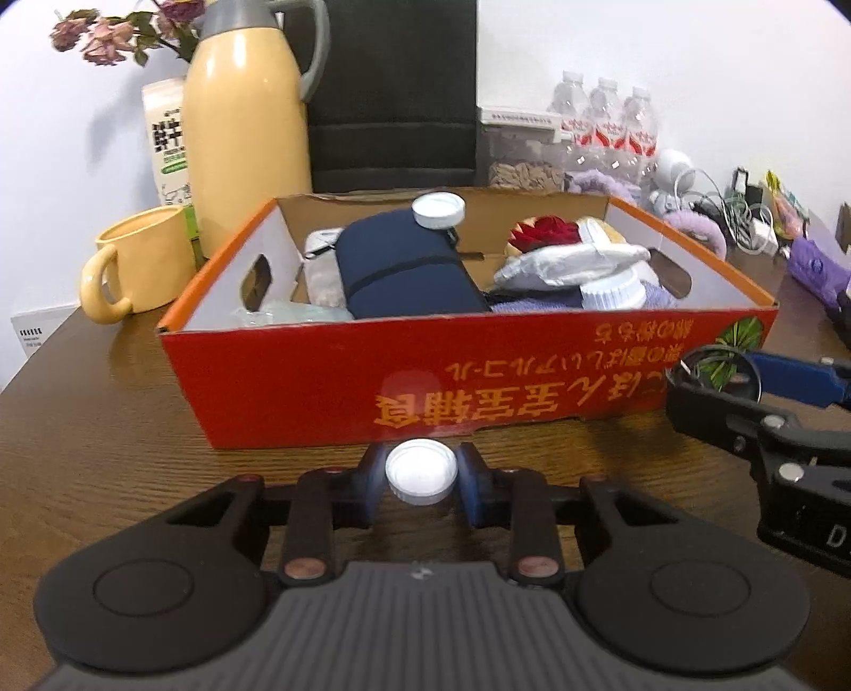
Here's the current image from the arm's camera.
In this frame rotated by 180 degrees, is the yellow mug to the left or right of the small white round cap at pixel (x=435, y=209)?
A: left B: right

B: right

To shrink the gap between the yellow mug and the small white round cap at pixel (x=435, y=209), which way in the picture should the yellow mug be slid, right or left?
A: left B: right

B: right

